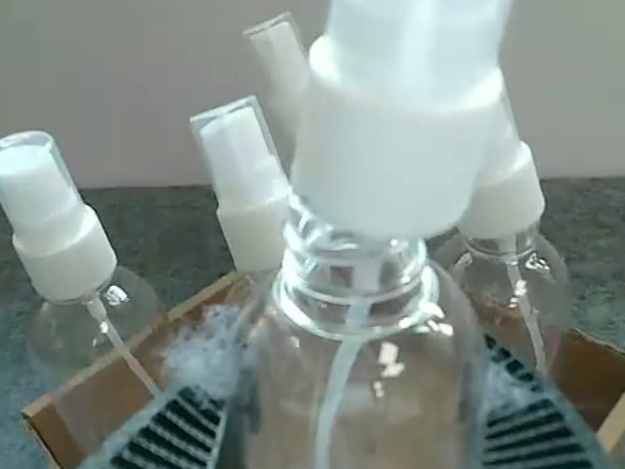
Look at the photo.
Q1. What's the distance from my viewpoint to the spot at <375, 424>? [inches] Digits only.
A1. 3.8

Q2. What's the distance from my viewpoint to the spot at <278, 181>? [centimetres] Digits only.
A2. 15.7

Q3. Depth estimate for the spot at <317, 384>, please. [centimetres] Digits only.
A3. 9.7

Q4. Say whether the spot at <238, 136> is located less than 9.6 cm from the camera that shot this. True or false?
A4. false

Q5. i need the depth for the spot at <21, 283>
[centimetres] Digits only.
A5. 35.9

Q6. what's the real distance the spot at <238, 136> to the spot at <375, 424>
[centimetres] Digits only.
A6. 8.2

